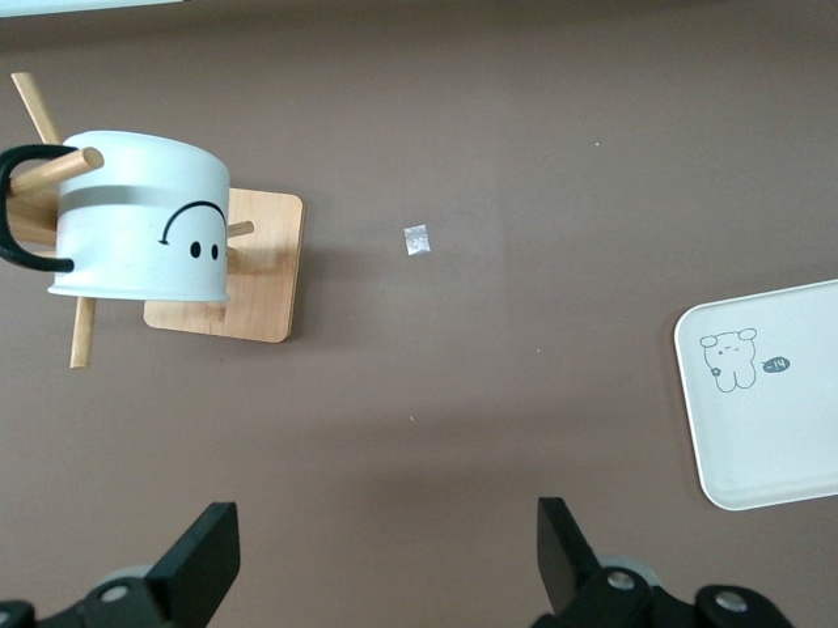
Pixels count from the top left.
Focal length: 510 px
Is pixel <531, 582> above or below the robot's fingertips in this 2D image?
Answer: below
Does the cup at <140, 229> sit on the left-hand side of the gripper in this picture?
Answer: yes
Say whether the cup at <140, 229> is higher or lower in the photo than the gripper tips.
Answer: higher
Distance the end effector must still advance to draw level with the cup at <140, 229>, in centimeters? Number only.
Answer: 12.5
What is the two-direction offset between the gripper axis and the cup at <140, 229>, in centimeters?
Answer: 14.7 left, 10.2 up
